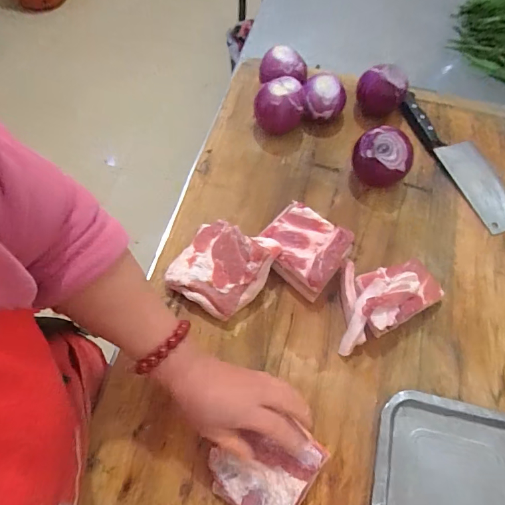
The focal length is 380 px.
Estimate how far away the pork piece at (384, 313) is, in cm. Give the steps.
Endpoints: (338, 352), (443, 290)
Physical size ≈ 16.7 cm
Size in the image = √((443 - 338)² + (352 - 290)²) = 122 px
Depth = focal length · physical size / size in the image = 380 · 16.7 / 122 = 52.0 cm
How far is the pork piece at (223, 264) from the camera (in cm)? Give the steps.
Endpoints: (266, 237), (214, 318)
Physical size ≈ 13.3 cm
Size in the image = √((266 - 214)² + (318 - 237)²) = 96 px
Depth = focal length · physical size / size in the image = 380 · 13.3 / 96 = 52.6 cm
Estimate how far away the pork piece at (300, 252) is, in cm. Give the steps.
Endpoints: (269, 223), (336, 272)
Physical size ≈ 12.0 cm
Size in the image = √((336 - 269)² + (272 - 223)²) = 83 px
Depth = focal length · physical size / size in the image = 380 · 12.0 / 83 = 54.9 cm
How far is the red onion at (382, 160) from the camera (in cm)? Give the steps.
Endpoints: (383, 125), (383, 187)
Physical size ≈ 10.1 cm
Size in the image = 187 - 125 = 62 px
Depth = focal length · physical size / size in the image = 380 · 10.1 / 62 = 61.9 cm
